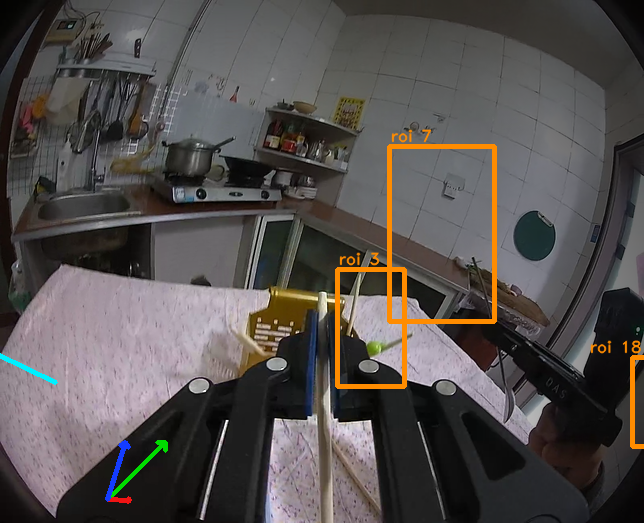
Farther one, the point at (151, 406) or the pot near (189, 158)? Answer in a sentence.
The pot near (189, 158) is the more distant one.
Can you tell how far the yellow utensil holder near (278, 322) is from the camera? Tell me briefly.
32 centimetres, roughly.
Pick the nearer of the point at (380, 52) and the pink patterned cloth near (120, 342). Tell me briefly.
Looks like the pink patterned cloth near (120, 342).
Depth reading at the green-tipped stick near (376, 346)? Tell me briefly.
27 centimetres or so.
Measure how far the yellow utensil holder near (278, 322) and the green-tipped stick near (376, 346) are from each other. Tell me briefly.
About 13 centimetres, straight-line.
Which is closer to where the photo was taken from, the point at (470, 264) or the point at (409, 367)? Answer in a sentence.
The point at (409, 367) is the nearer one.
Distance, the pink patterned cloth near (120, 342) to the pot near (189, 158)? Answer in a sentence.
They're about 95 centimetres apart.
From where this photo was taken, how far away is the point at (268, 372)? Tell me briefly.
Looks like 7 centimetres.
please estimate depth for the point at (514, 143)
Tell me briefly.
Close to 119 centimetres.
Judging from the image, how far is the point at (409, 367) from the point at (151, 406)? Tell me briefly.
About 48 centimetres, straight-line.
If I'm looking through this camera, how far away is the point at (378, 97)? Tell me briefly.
166 centimetres or so.
